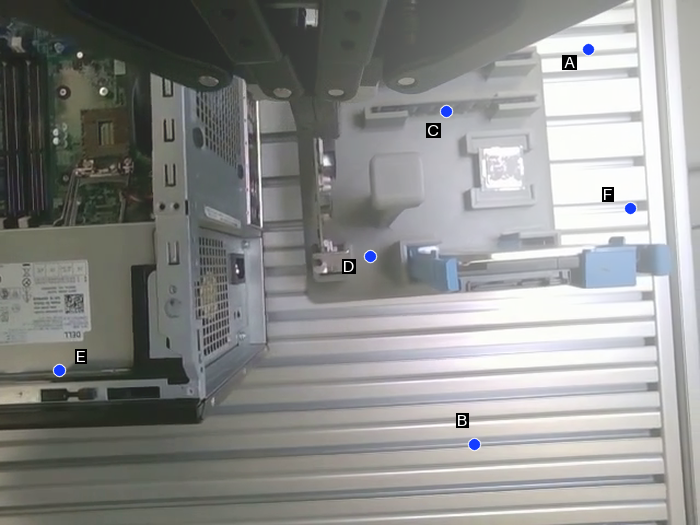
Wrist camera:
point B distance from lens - 377 millimeters
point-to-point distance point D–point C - 141 millimeters
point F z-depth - 380 millimeters
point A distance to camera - 380 millimeters
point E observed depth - 223 millimeters
